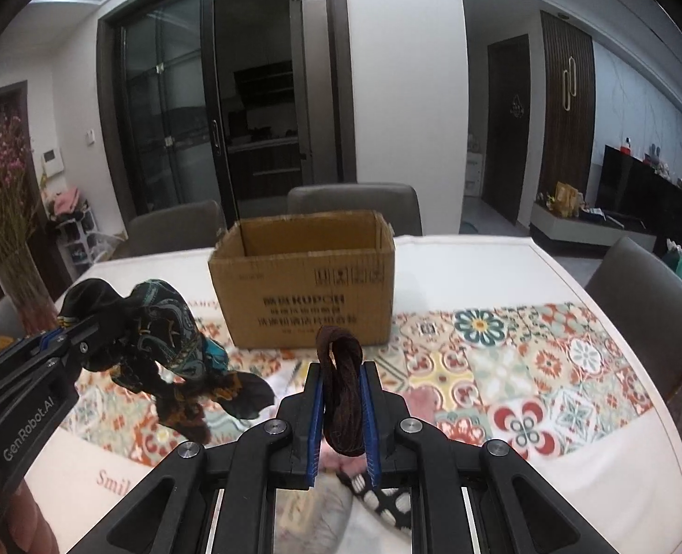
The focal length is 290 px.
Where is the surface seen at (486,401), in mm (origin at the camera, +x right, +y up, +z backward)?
(185, -154, -305)

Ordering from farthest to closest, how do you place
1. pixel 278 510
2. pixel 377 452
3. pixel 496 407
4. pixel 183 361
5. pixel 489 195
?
pixel 489 195 → pixel 496 407 → pixel 278 510 → pixel 183 361 → pixel 377 452

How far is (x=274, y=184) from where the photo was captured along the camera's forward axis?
3338 millimetres

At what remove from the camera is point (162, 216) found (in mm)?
752

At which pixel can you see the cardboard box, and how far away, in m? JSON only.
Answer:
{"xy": [304, 278], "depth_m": 0.338}

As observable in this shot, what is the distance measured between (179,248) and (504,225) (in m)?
2.91

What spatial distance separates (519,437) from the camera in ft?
0.83

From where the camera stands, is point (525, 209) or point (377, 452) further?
point (525, 209)

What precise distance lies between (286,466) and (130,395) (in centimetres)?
42.5

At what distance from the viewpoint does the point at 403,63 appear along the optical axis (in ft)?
3.58

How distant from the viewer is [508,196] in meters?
2.70

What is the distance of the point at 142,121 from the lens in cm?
128.8

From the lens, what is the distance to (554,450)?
22.4 centimetres

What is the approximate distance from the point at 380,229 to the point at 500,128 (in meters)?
3.31

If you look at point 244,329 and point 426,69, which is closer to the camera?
point 244,329

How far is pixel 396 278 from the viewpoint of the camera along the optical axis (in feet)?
1.82

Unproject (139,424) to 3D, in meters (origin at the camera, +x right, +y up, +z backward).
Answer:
(-0.280, -0.199, -0.284)

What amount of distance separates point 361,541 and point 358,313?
271 millimetres
